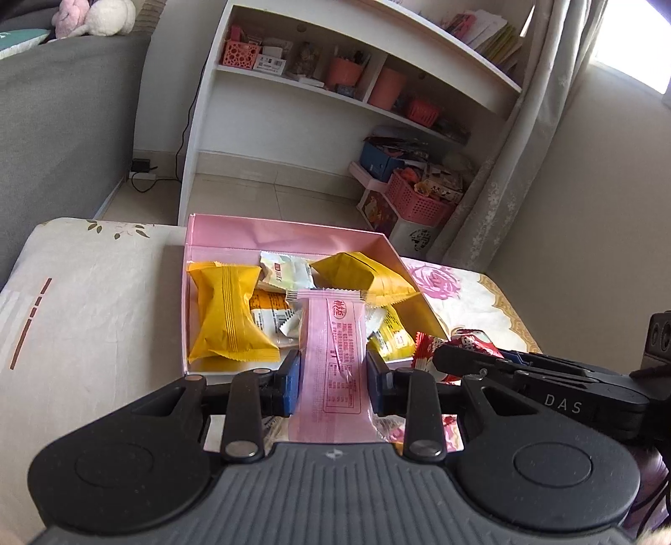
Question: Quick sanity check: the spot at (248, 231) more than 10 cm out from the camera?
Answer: yep

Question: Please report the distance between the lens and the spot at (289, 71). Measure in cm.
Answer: about 84.0 cm

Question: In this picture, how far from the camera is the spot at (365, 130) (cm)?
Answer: about 114.4 cm

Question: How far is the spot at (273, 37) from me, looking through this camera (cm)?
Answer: about 71.2 cm

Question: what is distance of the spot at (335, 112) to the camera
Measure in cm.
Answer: about 106.2 cm

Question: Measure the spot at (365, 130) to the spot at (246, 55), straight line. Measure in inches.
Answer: about 23.1 in

